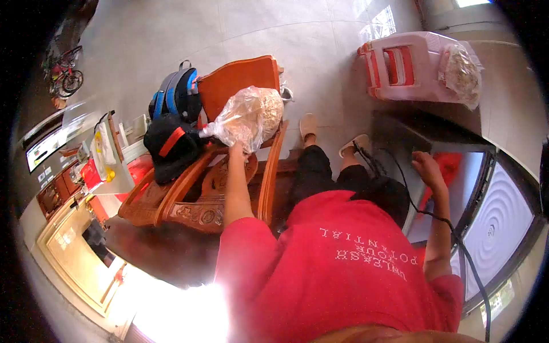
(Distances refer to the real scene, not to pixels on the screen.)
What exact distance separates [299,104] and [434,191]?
1077 mm

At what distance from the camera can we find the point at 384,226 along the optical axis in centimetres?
30.0

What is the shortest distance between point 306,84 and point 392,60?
682 millimetres

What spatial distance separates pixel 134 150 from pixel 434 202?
1628mm

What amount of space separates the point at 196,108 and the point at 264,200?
2.234ft

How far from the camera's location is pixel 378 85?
0.800 m

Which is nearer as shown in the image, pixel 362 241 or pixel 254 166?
pixel 362 241

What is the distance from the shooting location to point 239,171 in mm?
493

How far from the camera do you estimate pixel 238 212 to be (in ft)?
1.238

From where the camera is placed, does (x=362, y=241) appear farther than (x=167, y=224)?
No

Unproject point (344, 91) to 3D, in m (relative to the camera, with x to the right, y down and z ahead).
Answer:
(0.412, -0.604, 1.059)

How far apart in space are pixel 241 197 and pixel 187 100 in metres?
0.719

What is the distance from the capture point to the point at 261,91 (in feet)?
2.221

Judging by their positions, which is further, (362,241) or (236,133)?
(236,133)

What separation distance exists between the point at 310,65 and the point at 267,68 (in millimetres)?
514

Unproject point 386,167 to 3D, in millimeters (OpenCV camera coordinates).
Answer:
(315, -37, 481)

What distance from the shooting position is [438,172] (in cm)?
35.0

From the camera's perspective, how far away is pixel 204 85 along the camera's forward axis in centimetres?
73.8

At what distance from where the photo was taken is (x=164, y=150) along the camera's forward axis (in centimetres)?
81.2

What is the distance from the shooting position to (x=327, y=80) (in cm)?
107.5

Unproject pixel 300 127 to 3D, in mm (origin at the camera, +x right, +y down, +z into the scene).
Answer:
(115, -373, 1247)
